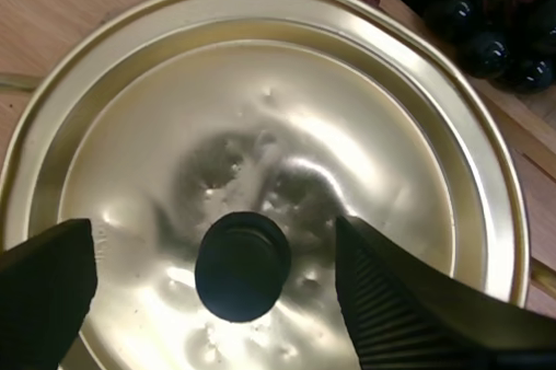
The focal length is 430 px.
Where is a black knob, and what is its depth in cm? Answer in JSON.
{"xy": [242, 267], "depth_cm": 10.8}
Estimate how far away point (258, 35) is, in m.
0.139
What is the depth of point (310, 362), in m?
0.135
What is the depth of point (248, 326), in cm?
13.4
